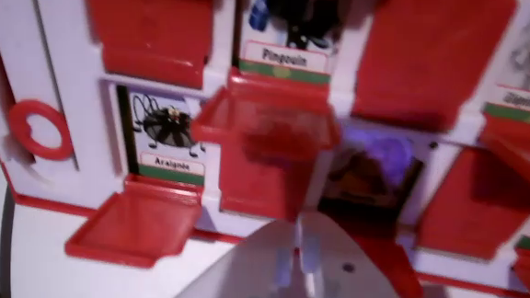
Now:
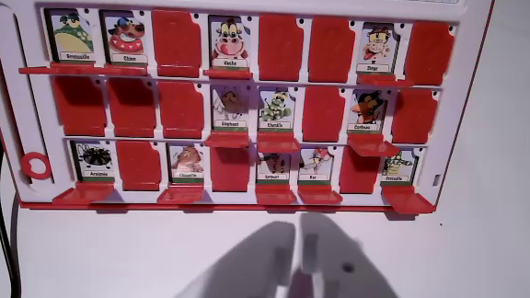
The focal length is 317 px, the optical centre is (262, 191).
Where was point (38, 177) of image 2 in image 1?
[46, 155]
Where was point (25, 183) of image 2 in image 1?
[21, 163]
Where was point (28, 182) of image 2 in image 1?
[28, 161]
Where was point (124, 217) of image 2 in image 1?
[208, 248]
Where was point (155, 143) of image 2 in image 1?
hidden
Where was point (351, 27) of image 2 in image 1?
out of view
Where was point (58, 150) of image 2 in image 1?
[88, 105]
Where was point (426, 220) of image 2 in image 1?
out of view
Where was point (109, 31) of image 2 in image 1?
out of view
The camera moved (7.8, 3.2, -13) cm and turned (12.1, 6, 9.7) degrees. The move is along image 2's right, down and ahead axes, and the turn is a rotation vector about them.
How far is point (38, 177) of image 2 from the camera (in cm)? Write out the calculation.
In image 1: (46, 155)
Lens distortion: small
Without the rotation = (46, 155) rotated by (-12.1, -6, -9.7) degrees = (-7, 265)
Parallax in y = 265 - 177 = 88 px
Pixels from centre = 265 - 191 = 74 px
Depth = (focal length * move down - pixels from centre * move ahead) / parallax = (317 * 3.2 - 74 * (-13)) / 88 = (1014.4 - (-962)) / 88 = 1976.4 / 88 = 22.5 cm
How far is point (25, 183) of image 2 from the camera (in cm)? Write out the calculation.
In image 1: (21, 163)
Lens distortion: small
Without the rotation = (21, 163) rotated by (-12.1, -6, -9.7) degrees = (-37, 279)
Parallax in y = 279 - 183 = 96 px
Pixels from centre = 279 - 191 = 88 px
Depth = (focal length * move down - pixels from centre * move ahead) / parallax = (317 * 3.2 - 88 * (-13)) / 96 = (1014.4 - (-1144)) / 96 = 2158.4 / 96 = 22.5 cm
